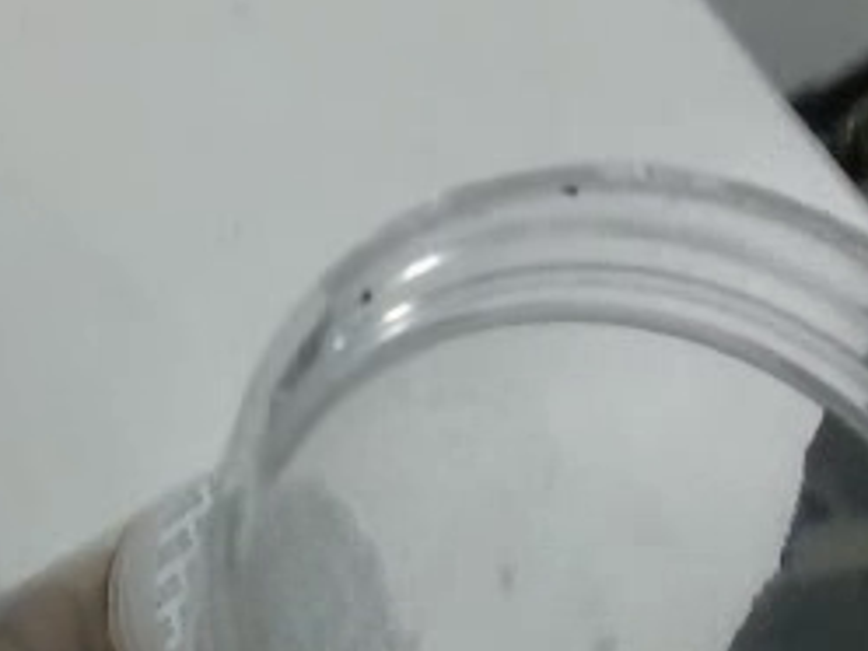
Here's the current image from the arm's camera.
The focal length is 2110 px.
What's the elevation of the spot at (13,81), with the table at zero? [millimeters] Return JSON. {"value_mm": 0}
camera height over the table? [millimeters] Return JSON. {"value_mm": 431}
